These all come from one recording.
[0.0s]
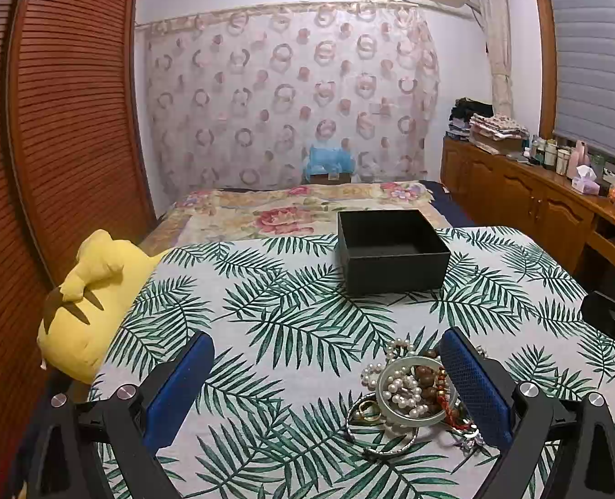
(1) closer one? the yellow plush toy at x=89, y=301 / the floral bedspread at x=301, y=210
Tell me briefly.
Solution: Looks like the yellow plush toy.
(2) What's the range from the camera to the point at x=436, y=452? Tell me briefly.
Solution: About 16.3 centimetres from the camera.
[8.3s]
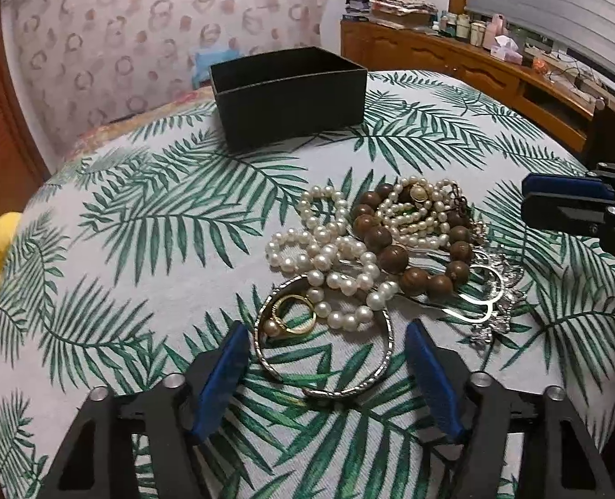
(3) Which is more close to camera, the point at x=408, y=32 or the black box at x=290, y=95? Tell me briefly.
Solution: The black box at x=290, y=95, by the look of it.
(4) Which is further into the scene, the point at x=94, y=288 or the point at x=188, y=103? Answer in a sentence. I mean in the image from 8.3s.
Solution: The point at x=188, y=103 is the more distant one.
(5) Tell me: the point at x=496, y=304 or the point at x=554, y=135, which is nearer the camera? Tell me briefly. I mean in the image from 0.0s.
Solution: the point at x=496, y=304
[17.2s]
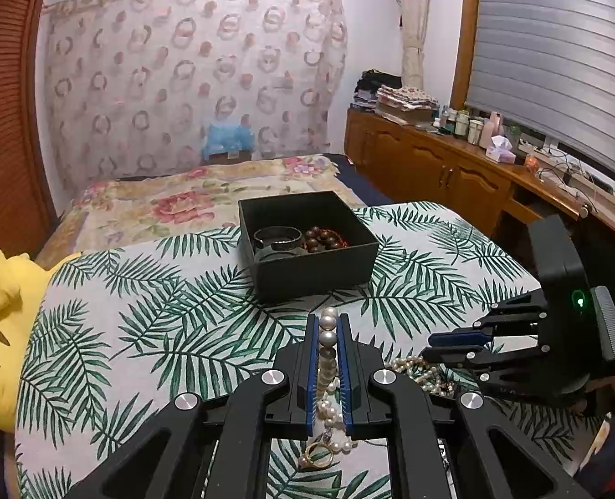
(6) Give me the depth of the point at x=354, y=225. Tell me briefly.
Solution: Somewhere near 32.6 centimetres.
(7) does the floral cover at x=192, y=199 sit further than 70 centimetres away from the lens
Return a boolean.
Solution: true
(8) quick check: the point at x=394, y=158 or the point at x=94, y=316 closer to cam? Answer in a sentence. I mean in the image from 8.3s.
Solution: Pretty sure it's the point at x=94, y=316.
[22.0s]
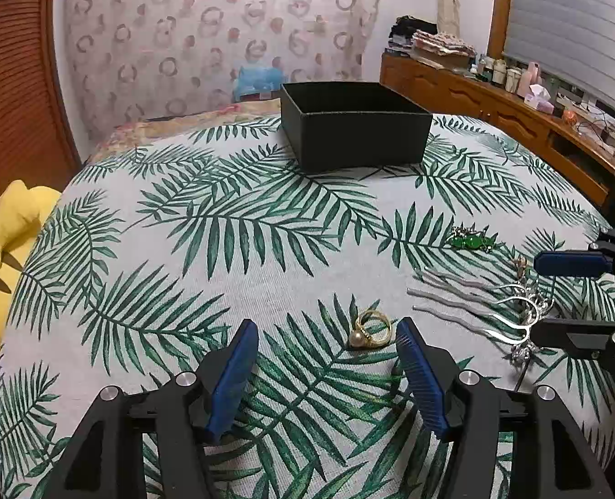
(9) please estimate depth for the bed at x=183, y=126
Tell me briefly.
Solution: Roughly 113.3 centimetres.
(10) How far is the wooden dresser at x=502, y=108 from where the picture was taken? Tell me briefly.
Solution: About 102.2 centimetres.
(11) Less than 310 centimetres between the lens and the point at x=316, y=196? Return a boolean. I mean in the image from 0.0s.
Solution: true
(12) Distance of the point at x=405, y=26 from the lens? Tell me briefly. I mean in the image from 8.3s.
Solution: Approximately 122.6 centimetres.
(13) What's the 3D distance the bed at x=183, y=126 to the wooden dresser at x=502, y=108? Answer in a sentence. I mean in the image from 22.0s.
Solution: I get 156.3 centimetres.
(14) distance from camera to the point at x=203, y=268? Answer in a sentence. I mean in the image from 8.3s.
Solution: The camera is 15.3 centimetres from the point at x=203, y=268.
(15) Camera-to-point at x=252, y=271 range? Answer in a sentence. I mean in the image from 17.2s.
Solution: I'd estimate 27.2 centimetres.
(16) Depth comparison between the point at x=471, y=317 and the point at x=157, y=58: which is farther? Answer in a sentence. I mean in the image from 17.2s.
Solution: That would be the point at x=157, y=58.
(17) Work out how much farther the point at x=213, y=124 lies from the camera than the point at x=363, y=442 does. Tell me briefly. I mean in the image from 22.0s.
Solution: Looks like 101.8 centimetres.
